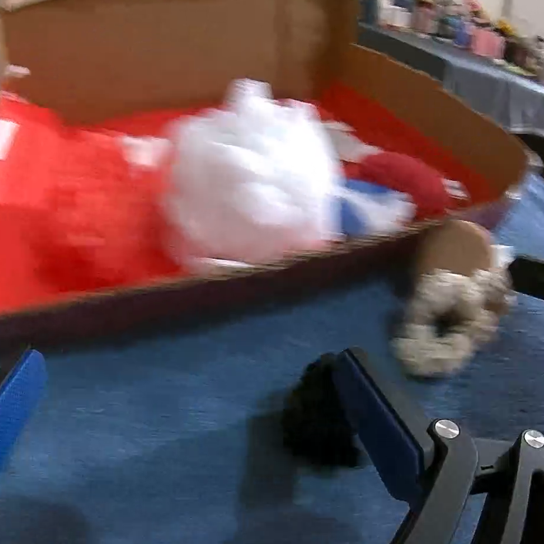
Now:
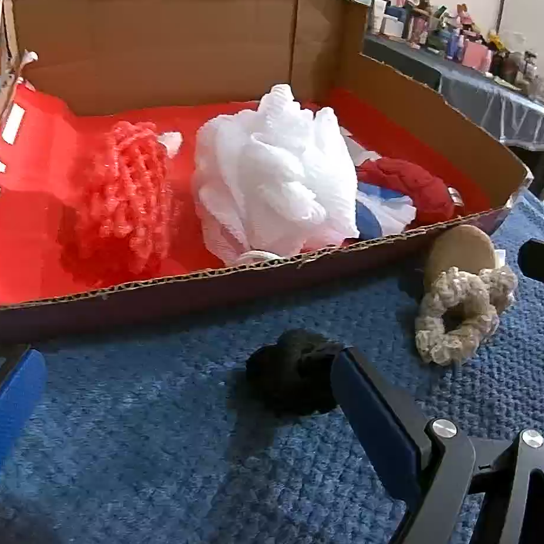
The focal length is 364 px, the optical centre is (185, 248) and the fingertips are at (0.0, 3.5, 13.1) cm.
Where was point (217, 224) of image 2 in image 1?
[185, 231]
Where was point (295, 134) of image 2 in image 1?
[262, 133]
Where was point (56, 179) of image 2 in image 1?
[39, 190]
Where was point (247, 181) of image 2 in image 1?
[212, 185]
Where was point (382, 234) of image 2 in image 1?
[368, 235]
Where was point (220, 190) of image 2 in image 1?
[189, 196]
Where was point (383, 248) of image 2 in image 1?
[369, 250]
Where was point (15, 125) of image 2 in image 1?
[1, 139]
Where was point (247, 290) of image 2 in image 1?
[222, 298]
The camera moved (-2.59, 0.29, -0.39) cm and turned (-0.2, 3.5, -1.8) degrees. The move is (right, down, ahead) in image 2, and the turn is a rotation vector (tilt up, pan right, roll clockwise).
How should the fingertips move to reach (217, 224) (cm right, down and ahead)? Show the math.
In image 1: (185, 231)
Lens distortion: small
Without the rotation = (185, 231) rotated by (0.2, -3.5, 1.8) degrees = (163, 229)
Disparity in x = 163 - 217 = -54 px
Pixels from centre = 163 - 185 = -22 px
Depth = (focal length · move right - pixels from centre · move ahead) / disparity = (364 · (-2.59) - (-22) · (-0.39)) / (-54) = (-942.76 - 8.58) / (-54) = -951.34 / (-54) = 17.6 cm
Right of the camera = (x - centre x) · depth / focal length = (217 - 185) · 17.6 / 364 = 1.5 cm
Down from the camera = (y - centre y) · depth / focal length = (224 - 248) · 17.6 / 364 = -1.2 cm
Offset = (right, down, depth) - fingertips = (1.5, -1.2, 17.6) - (0.0, 3.5, 13.1) = (1.5, -4.7, 4.5) cm
Between the fingers? no
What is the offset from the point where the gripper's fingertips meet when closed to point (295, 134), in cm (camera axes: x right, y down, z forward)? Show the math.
In image 1: (262, 133)
Lens distortion: small
Without the rotation = (262, 133) rotated by (0.2, -3.5, 1.8) degrees = (243, 135)
Disparity in x = 243 - 295 = -52 px
Pixels from centre = 243 - 185 = 58 px
Depth = (focal length · move right - pixels from centre · move ahead) / disparity = (364 · (-2.59) - 58 · (-0.39)) / (-52) = (-942.76 - (-22.62)) / (-52) = -920.14 / (-52) = 17.7 cm
Right of the camera ≈ 5.7 cm
Down from the camera ≈ -5.9 cm
Offset = (right, down, depth) - fingertips = (5.7, -5.9, 17.7) - (0.0, 3.5, 13.1) = (5.7, -9.4, 4.6) cm
Between the fingers? no
